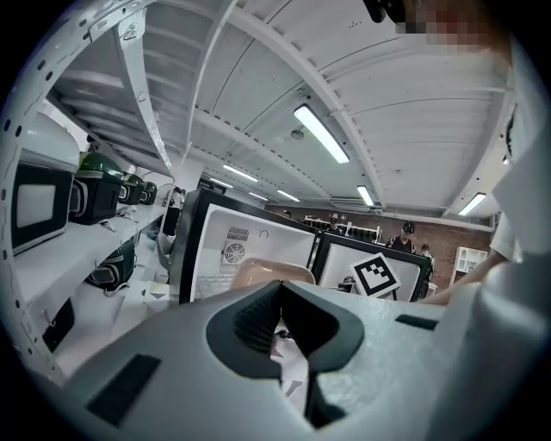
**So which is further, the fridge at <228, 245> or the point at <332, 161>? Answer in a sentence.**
Depth comparison of the fridge at <228, 245> and the point at <332, 161>: the farther is the point at <332, 161>.

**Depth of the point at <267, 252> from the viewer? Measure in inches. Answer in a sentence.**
In camera coordinates, the point at <267, 252> has a depth of 23.6 in.

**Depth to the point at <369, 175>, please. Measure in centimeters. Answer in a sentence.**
The camera is separated from the point at <369, 175> by 227.9 cm.

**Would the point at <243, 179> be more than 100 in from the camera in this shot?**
Yes.

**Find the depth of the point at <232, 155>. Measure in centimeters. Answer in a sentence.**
In camera coordinates, the point at <232, 155> has a depth of 359.0 cm.

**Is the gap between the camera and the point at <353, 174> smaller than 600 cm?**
Yes.

